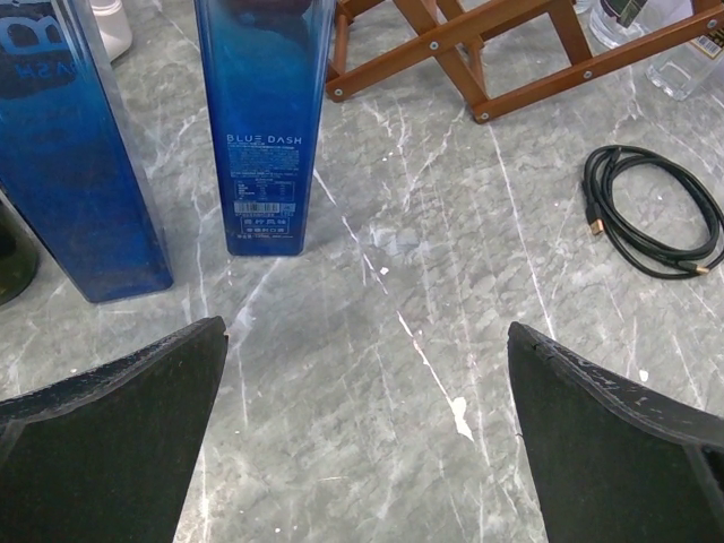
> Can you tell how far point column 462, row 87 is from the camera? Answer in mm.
488 millimetres
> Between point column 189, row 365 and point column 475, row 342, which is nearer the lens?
Point column 189, row 365
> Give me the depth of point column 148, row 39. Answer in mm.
492 millimetres
